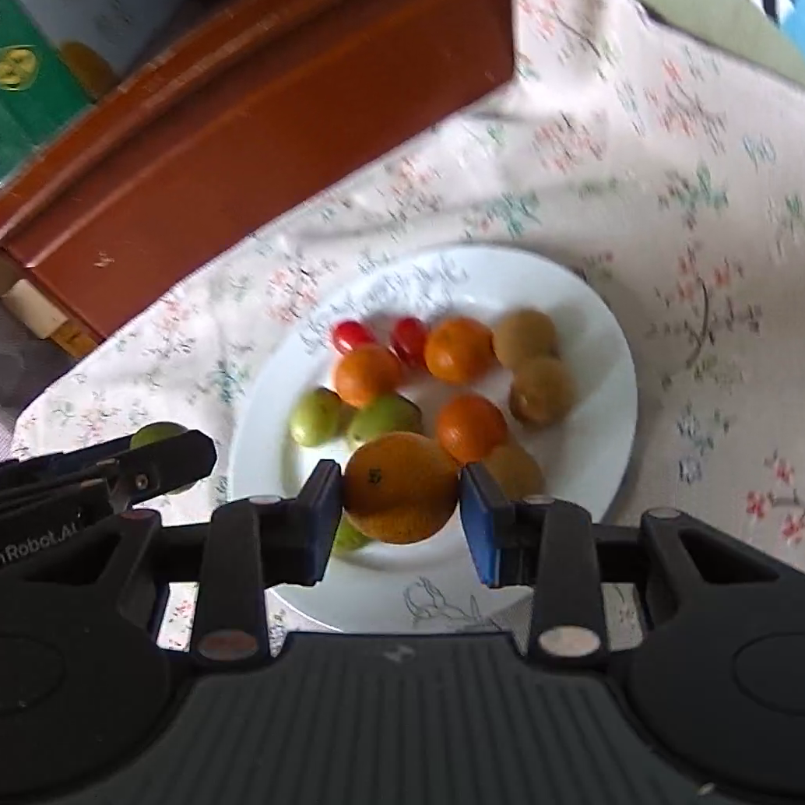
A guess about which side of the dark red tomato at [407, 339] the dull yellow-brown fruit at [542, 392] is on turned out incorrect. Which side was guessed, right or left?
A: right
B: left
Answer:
B
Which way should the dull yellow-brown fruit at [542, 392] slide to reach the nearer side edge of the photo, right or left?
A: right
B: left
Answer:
A
